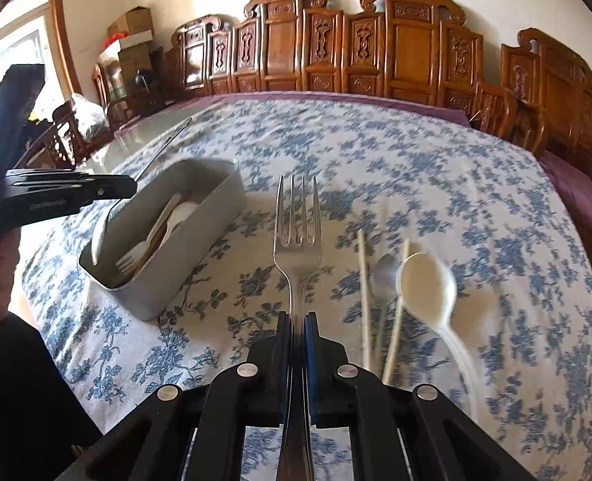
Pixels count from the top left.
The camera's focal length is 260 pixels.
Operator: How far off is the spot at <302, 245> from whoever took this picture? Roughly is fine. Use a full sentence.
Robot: The depth at the spot at <302, 245> is 14 cm.
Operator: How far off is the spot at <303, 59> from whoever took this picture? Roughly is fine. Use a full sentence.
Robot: The depth at the spot at <303, 59> is 115 cm.
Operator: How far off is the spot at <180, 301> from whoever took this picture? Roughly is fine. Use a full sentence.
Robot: The depth at the spot at <180, 301> is 23 cm.
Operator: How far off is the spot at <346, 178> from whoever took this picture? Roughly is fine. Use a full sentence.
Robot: The depth at the spot at <346, 178> is 35 cm.
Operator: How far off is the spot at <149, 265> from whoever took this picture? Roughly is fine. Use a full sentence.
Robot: The depth at the spot at <149, 265> is 19 cm.
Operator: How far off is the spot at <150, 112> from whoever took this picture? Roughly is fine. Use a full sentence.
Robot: The depth at the spot at <150, 112> is 147 cm.
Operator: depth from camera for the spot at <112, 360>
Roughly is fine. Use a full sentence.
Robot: By my estimate, the spot at <112, 360> is 18 cm from the camera.
